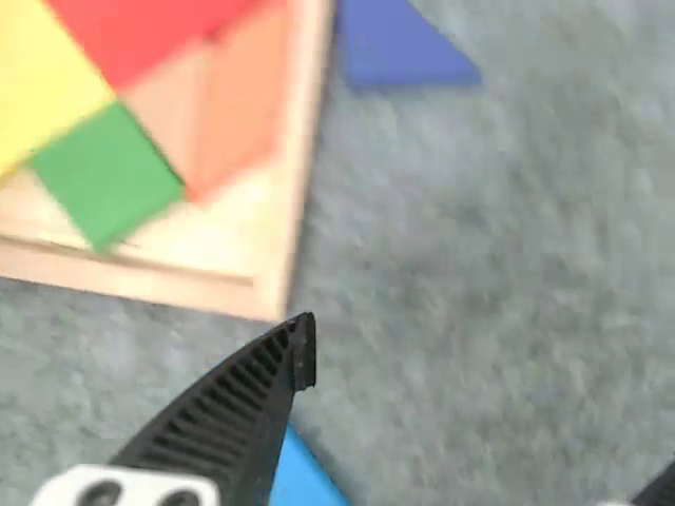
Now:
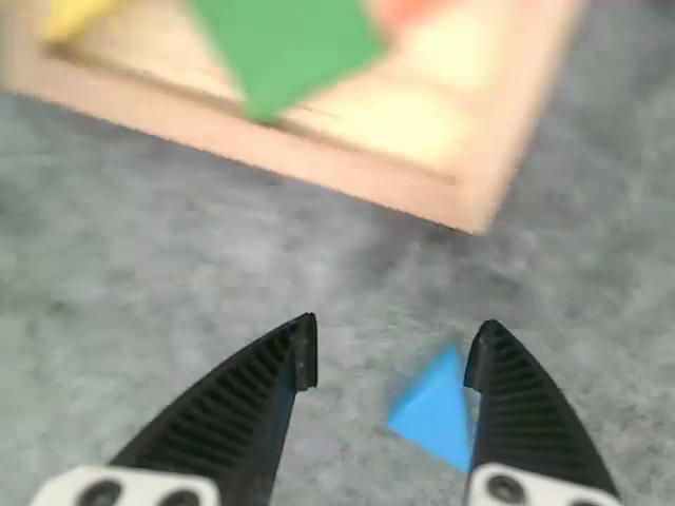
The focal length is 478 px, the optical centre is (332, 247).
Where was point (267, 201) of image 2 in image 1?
[116, 313]
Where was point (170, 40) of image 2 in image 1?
[21, 210]
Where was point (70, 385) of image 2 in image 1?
out of view
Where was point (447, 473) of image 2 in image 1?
out of view
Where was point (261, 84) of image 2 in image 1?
[93, 225]
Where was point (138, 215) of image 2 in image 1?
[11, 351]
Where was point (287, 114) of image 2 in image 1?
[118, 242]
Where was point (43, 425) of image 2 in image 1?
out of view
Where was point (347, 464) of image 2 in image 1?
out of view
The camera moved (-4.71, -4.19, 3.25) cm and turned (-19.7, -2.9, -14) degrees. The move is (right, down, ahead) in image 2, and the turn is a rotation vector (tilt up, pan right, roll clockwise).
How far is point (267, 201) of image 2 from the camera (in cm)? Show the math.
Same point in image 1: (116, 313)
Lens distortion: small
Corrected for the turn = (116, 313) rotated by (19.7, 2.9, 14) degrees = (149, 96)
Parallax in x = 149 - 267 = -118 px
Pixels from centre = 149 - 332 = -183 px
Depth = (focal length · move right - pixels from centre · move ahead) / parallax = (478 · (-4.71) - (-183) · 3.25) / (-118) = (-2251.38 - (-594.75)) / (-118) = -1656.63 / (-118) = 14.0 cm
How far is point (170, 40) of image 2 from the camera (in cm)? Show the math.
Same point in image 1: (21, 210)
Lens distortion: small
Corrected for the turn = (21, 210) rotated by (19.7, 2.9, 14) degrees = (60, -43)
Parallax in x = 60 - 170 = -110 px
Pixels from centre = 60 - 332 = -272 px
Depth = (focal length · move right - pixels from centre · move ahead) / parallax = (478 · (-4.71) - (-272) · 3.25) / (-110) = (-2251.38 - (-884)) / (-110) = -1367.38 / (-110) = 12.4 cm
